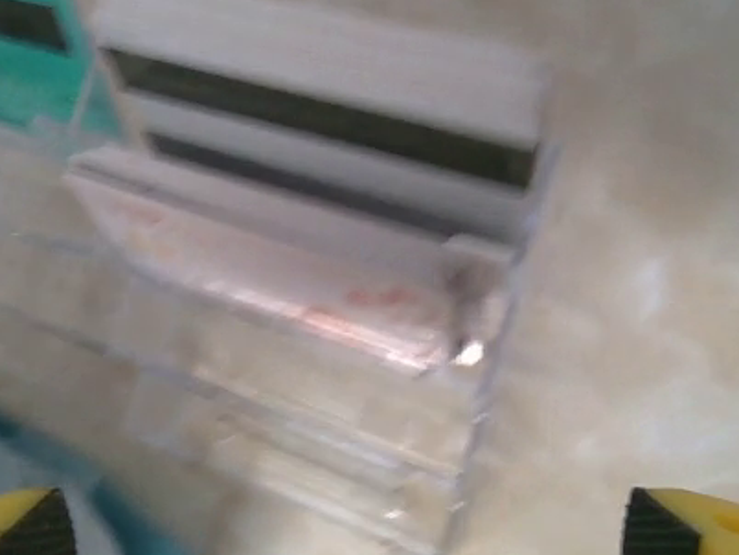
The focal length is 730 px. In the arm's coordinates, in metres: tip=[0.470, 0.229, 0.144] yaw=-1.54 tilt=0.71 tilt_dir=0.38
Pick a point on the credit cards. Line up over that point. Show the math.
Credit cards: at (328, 79)
Going straight down, the gripper lands at: (468, 456)
Gap right in the picture: about -0.008 m
Gap up in the picture: about 0.069 m
Picture right, in the arm's axes = (cos(yaw), sin(yaw)) = (cos(-1.54), sin(-1.54)) = (0.031, -1.000)
Picture up, in the arm's axes = (-sin(yaw), cos(yaw)) = (1.000, 0.031)
Move = gap right * picture right + gap up * picture up = -0.008 * (0.031, -1.000) + 0.069 * (1.000, 0.031) = (0.069, 0.010) m
New position = tip + move = (0.470, 0.229) + (0.069, 0.010) = (0.539, 0.239) m
Distance to move = sqrt(0.069^2 + 0.010^2) = 0.070 m
Lined up before the move (within 0.02 m)? 0.070 >= 0.02, so no
